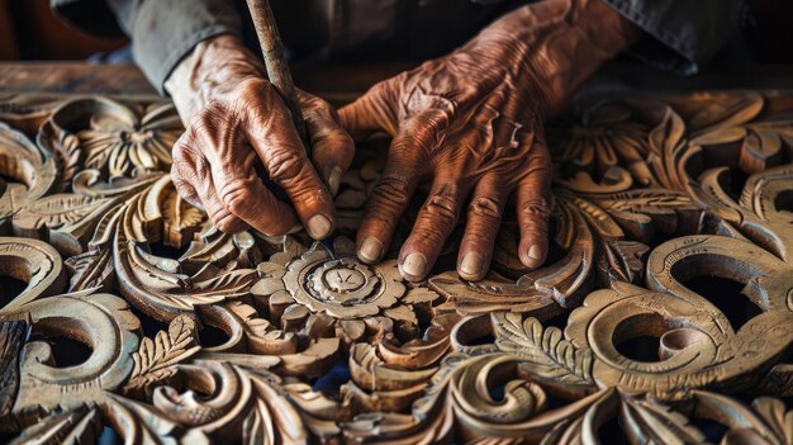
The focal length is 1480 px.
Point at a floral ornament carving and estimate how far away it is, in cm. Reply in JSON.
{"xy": [338, 293], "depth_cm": 84.9}
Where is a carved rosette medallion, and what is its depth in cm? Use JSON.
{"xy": [343, 285], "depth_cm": 85.2}
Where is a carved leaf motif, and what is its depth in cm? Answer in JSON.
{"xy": [542, 349], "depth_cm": 80.8}
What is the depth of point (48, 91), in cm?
105.3
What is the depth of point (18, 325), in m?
0.826
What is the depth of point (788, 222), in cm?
90.5
